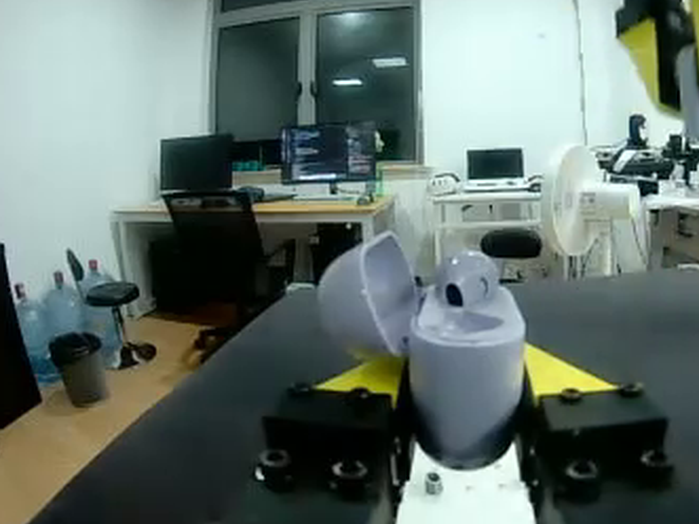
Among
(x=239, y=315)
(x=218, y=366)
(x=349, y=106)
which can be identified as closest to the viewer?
(x=218, y=366)

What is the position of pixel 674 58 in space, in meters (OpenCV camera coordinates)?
(0.106, -0.066, 0.107)

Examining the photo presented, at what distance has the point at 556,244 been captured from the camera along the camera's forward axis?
1.11m

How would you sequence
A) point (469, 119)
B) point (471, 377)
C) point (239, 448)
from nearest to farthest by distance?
point (471, 377) → point (239, 448) → point (469, 119)

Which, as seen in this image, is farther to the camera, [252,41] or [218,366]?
[252,41]

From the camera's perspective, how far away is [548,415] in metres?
0.08

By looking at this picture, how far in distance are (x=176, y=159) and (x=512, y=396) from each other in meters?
2.96

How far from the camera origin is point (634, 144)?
5.293 feet

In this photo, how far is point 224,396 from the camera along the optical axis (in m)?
0.39

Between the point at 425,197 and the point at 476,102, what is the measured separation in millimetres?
689

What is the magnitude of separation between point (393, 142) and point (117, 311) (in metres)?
2.04

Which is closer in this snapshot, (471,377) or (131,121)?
(471,377)

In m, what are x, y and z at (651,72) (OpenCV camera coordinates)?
(0.099, -0.061, 0.113)

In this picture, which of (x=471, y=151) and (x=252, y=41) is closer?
(x=471, y=151)

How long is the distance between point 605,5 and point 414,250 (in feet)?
6.81

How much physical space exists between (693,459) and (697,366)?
146mm

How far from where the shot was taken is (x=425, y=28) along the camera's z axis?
2547 mm

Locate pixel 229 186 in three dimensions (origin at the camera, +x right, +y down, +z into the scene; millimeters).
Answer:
(-778, -442, 2741)

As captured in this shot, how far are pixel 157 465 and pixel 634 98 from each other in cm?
301.2

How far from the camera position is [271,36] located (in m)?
2.97

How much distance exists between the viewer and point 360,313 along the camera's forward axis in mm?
107

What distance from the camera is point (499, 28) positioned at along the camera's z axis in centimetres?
242.7

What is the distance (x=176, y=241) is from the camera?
2.85 metres
